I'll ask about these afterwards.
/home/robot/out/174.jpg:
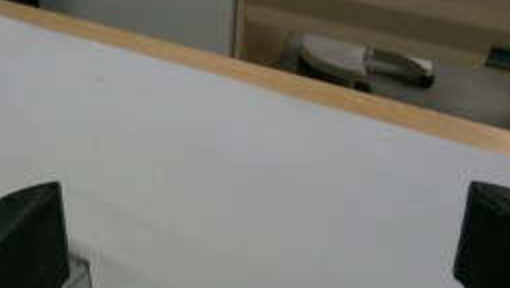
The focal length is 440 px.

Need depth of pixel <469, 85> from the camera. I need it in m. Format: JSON {"answer_m": 2.02}
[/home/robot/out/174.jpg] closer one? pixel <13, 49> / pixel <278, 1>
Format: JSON {"answer": "pixel <13, 49>"}
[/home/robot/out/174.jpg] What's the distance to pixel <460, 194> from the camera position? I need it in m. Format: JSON {"answer_m": 0.34}
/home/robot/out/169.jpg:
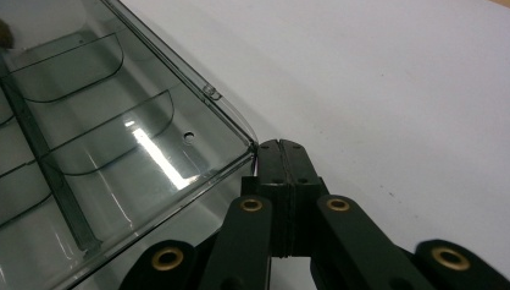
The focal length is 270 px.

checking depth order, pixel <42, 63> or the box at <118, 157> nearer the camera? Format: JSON {"answer": "box at <118, 157>"}
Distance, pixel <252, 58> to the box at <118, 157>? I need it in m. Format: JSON {"answer_m": 0.11}
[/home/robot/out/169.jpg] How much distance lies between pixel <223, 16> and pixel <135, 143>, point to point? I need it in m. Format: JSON {"answer_m": 0.13}
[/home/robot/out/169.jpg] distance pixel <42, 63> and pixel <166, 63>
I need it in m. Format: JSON {"answer_m": 0.08}
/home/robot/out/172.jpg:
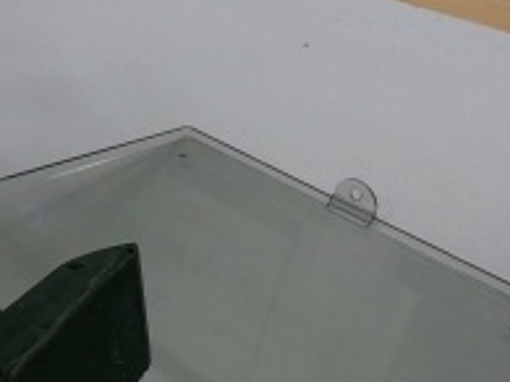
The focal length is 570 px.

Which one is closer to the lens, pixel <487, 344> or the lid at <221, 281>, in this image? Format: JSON {"answer": "pixel <487, 344>"}
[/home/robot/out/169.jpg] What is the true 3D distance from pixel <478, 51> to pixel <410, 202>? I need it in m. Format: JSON {"answer_m": 0.15}
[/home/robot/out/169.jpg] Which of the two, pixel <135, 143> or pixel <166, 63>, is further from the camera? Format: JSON {"answer": "pixel <166, 63>"}
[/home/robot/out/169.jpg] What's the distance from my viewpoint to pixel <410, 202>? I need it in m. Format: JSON {"answer_m": 0.13}
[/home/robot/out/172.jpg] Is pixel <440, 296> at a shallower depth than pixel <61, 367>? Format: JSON {"answer": false}
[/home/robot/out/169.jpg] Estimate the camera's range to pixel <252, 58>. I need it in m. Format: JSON {"answer_m": 0.18}
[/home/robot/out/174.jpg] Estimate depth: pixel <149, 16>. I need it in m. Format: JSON {"answer_m": 1.62}
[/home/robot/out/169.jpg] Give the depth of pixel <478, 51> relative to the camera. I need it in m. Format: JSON {"answer_m": 0.20}
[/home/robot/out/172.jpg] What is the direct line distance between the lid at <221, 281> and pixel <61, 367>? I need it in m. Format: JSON {"answer_m": 0.14}
